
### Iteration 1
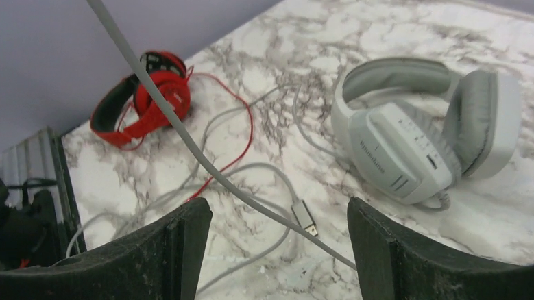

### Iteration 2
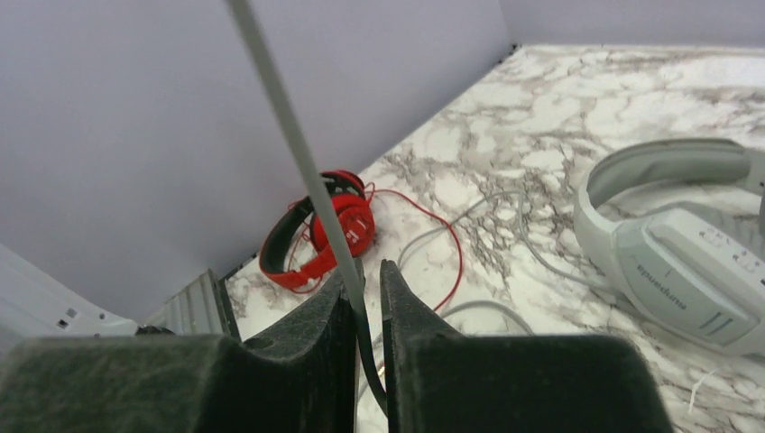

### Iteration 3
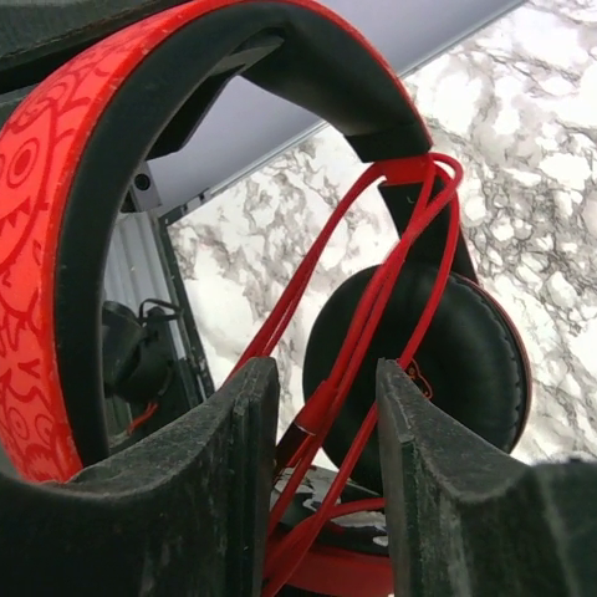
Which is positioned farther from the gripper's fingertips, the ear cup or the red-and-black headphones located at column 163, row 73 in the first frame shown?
The red-and-black headphones.
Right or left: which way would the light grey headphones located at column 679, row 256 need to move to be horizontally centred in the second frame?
Left.
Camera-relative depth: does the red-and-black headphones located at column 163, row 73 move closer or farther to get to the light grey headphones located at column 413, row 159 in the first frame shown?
Closer.
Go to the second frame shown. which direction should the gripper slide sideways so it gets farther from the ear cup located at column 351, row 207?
Right.
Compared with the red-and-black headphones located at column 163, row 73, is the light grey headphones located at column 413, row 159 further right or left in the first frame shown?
Right.
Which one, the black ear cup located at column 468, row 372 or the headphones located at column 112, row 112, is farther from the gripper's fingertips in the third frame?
The headphones.
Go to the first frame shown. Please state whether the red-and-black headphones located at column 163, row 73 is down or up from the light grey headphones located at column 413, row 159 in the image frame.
Up.
